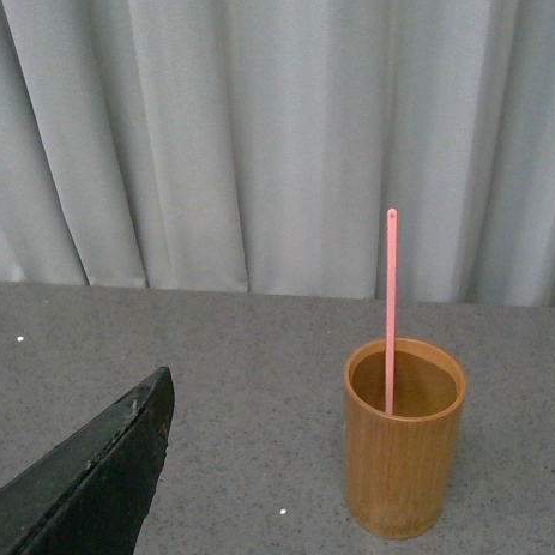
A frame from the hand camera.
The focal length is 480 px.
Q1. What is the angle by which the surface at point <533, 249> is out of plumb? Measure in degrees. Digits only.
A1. 0

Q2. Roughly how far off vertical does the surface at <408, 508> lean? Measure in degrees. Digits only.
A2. 0

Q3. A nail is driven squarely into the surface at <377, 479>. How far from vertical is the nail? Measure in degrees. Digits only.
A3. 89

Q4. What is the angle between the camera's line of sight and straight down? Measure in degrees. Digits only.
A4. 59

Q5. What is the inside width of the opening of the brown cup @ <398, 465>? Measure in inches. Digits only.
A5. 2.9

